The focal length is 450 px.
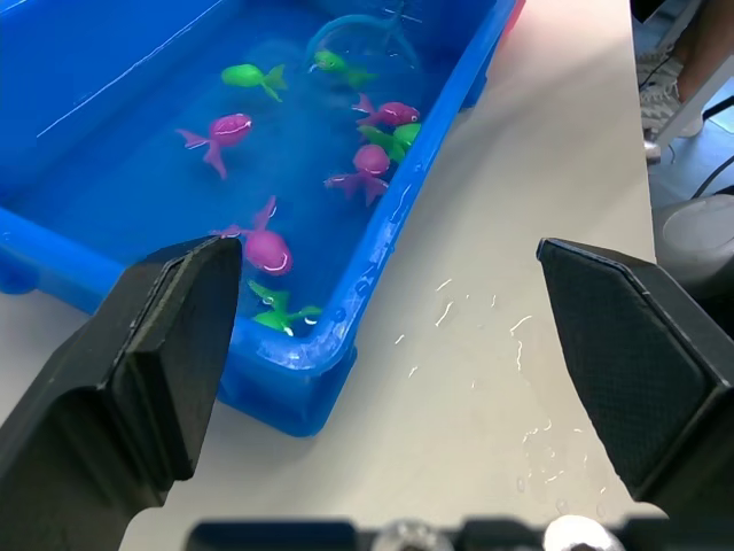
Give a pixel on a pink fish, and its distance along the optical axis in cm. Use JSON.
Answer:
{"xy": [267, 246], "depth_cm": 20.1}

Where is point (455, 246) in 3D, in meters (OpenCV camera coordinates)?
(0.050, -0.014, 0.248)

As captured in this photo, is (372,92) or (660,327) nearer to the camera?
(660,327)

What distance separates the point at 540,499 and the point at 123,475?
18.1 cm

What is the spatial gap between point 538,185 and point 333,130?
0.137 m

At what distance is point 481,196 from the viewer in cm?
27.2

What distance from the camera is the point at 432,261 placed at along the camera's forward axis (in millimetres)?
240

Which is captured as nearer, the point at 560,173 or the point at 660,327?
the point at 660,327

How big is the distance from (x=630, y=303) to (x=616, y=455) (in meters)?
0.025

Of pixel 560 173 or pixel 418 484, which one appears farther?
pixel 560 173

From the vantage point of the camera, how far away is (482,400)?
210 millimetres

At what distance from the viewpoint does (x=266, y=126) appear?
0.248 m

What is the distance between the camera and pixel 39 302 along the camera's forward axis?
18.6 centimetres

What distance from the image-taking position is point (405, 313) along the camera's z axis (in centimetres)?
22.2

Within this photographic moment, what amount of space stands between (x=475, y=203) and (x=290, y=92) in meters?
0.128

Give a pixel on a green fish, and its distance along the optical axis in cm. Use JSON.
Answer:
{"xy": [255, 76], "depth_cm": 25.9}

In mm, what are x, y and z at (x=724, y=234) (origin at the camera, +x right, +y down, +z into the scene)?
(315, -33, 388)

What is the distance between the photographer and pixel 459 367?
0.706ft

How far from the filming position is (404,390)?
0.669 ft
